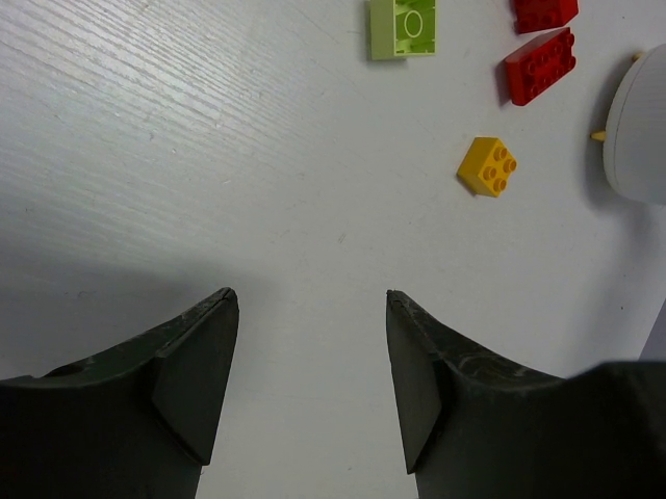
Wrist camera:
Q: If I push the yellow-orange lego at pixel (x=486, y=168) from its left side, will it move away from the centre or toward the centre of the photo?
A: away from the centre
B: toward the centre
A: A
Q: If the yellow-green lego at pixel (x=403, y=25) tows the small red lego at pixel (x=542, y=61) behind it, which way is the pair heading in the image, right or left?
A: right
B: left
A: B
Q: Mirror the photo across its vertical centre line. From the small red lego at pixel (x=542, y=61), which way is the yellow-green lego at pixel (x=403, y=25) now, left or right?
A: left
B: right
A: B
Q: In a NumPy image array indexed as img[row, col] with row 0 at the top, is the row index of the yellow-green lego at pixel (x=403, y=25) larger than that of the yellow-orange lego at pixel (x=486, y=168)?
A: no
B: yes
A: A
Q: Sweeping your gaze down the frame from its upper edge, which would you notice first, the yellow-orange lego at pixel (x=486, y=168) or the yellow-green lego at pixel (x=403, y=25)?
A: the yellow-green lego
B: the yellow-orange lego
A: A
